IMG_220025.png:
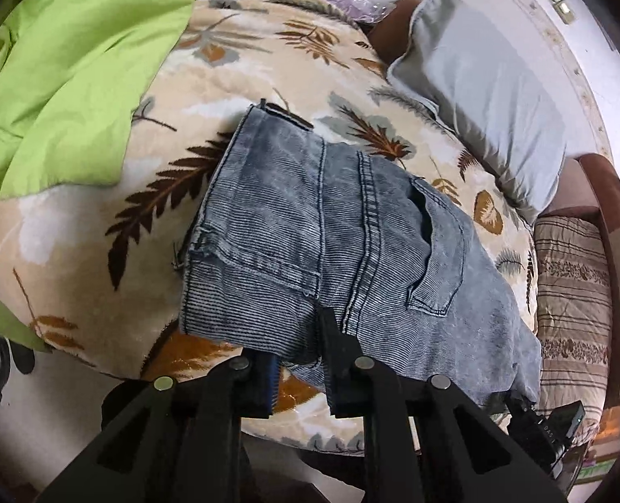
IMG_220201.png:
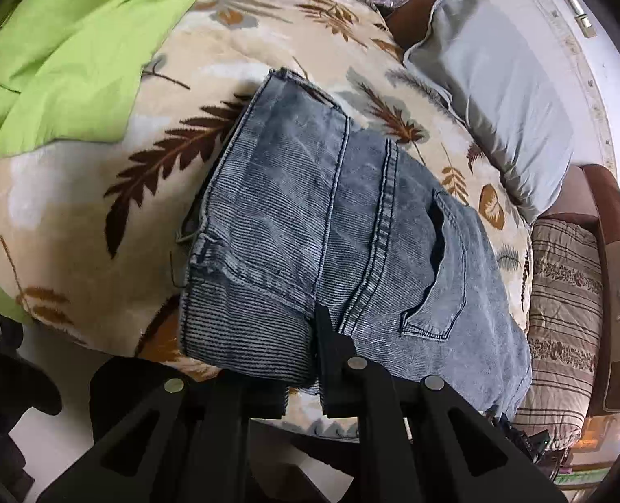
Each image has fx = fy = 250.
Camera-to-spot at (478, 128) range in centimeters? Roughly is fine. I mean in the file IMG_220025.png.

About 40 centimeters.

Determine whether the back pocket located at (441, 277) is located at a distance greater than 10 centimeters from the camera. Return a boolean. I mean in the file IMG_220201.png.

True

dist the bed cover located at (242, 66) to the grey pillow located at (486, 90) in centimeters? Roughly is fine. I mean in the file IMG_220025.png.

About 51 centimeters.

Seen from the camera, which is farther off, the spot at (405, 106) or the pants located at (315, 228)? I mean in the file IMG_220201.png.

The spot at (405, 106).

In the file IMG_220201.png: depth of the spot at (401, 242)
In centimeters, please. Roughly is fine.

About 16 centimeters.

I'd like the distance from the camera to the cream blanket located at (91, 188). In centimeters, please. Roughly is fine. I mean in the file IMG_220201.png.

About 10 centimeters.

